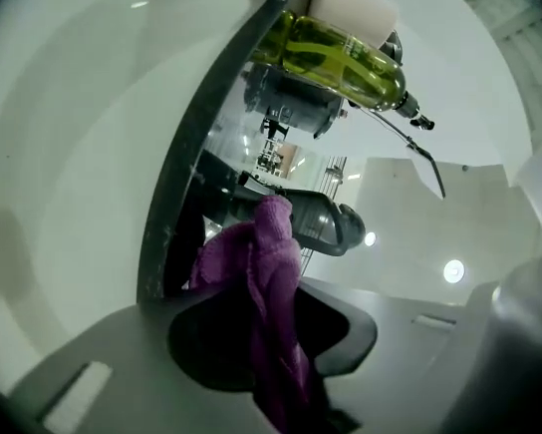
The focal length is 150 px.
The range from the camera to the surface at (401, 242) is 3.66 metres.
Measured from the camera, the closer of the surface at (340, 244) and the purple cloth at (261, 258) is the purple cloth at (261, 258).
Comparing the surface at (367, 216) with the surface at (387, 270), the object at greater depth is the surface at (367, 216).
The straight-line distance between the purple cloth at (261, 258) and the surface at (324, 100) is 1.68 metres.
